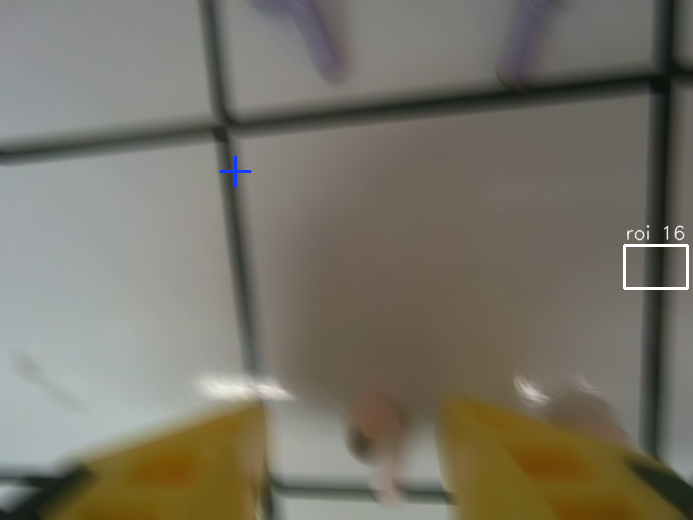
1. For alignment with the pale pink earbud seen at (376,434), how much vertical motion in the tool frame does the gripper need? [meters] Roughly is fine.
Down: 0.01m.
